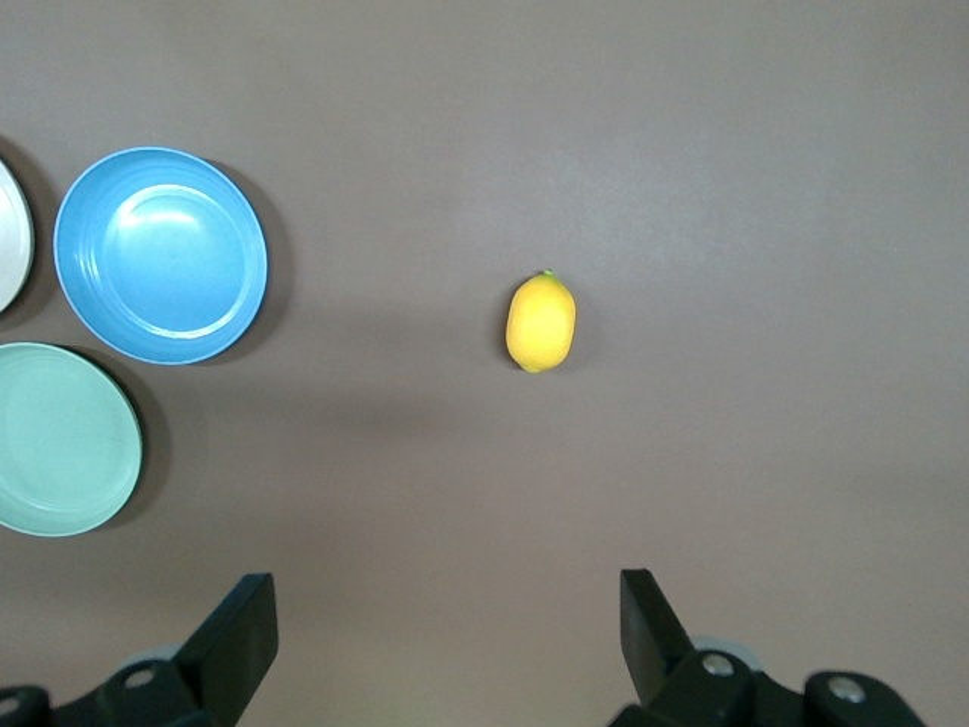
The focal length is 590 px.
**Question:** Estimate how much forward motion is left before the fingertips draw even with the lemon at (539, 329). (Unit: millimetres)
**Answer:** 358 mm

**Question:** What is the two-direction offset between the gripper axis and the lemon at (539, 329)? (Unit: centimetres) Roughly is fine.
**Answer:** right: 6 cm, up: 5 cm

